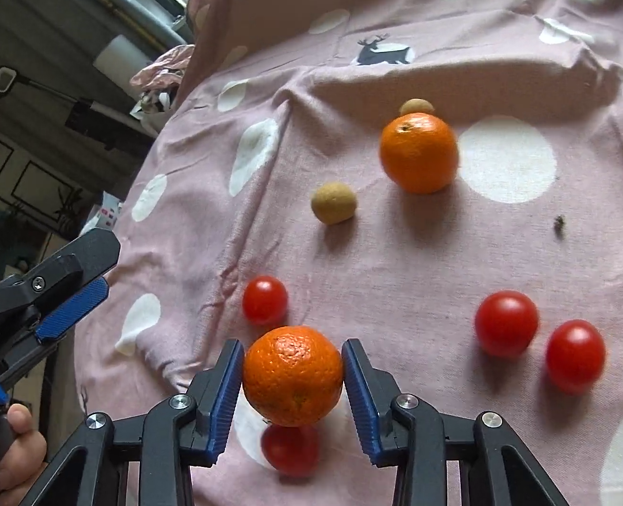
Query: Depth to point <206, 189>, please. Answer in centimetres.
Result: 25.5 centimetres from the camera.
Query: Depth to the pink dotted cloth at <509, 240>, please. Answer in centimetres.
Result: 12.4 centimetres from the camera.
Query: Depth to point <207, 292>, please. Answer in centimetres.
Result: 16.3 centimetres from the camera.
Query: Depth to point <264, 156>, please. Answer in centimetres.
Result: 19.5 centimetres from the camera.
Query: Depth to point <306, 59>, please. Answer in centimetres.
Result: 30.1 centimetres from the camera.
Query: Depth to point <280, 353>, please. Answer in centimetres.
Result: 10.4 centimetres from the camera.
Query: From the camera's point of view, which is nearer: point <406, 251> or point <109, 389>?
Result: Point <406, 251> is in front.
Query: How distant is the pink dotted cloth at <509, 240> from point <206, 189> (centimetres)?
Result: Best guess: 24.2 centimetres.
